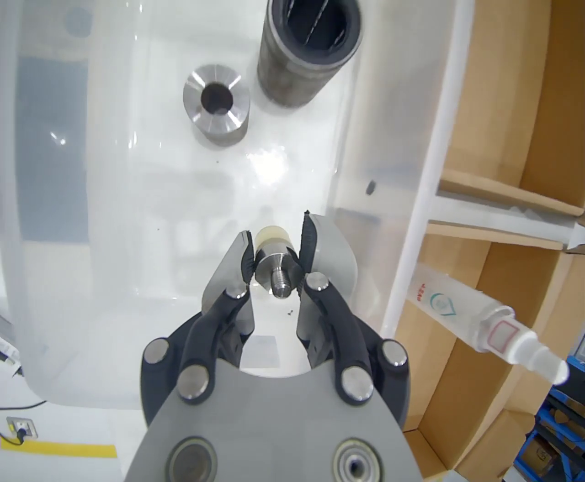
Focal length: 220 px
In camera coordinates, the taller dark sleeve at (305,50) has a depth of 108 mm.
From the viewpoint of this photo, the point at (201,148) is 174 mm away.
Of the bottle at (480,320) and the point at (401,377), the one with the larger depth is the bottle at (480,320).
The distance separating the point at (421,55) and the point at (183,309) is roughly 258 mm.
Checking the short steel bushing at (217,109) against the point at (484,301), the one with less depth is the short steel bushing at (217,109).
